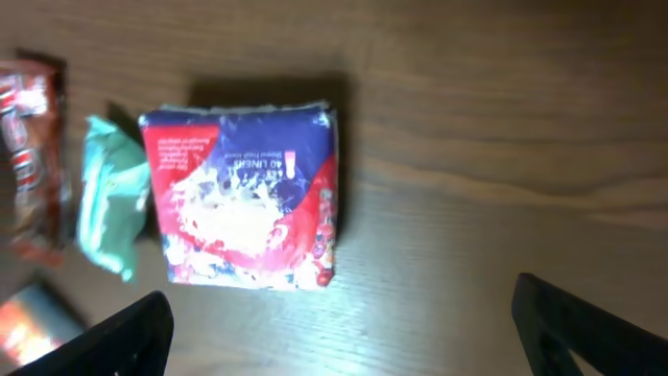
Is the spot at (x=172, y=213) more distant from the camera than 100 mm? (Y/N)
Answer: Y.
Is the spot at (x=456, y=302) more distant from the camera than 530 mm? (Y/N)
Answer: N.
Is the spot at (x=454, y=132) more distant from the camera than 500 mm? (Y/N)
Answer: N.
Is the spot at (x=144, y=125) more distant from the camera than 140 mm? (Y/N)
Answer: Y.
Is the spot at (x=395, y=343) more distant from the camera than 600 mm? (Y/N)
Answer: N.
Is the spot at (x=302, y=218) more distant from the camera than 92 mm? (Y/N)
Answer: Y.
